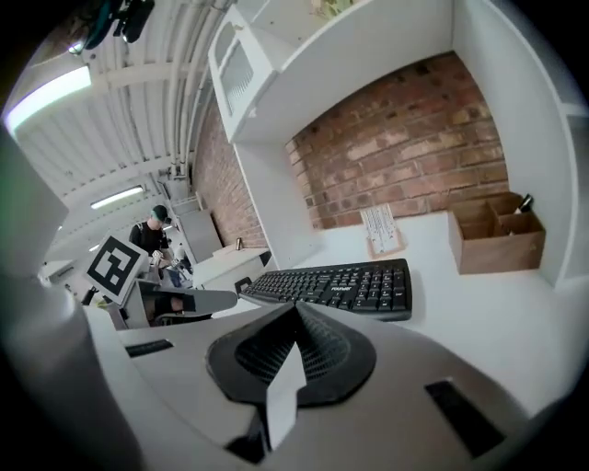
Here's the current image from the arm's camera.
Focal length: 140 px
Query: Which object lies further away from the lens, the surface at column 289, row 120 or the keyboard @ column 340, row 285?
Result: My answer is the surface at column 289, row 120.
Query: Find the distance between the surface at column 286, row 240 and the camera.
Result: It's about 0.522 m away.
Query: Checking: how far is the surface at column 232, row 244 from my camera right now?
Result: It's 1.881 m away.
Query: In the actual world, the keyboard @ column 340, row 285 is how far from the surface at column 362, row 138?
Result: approx 0.481 m
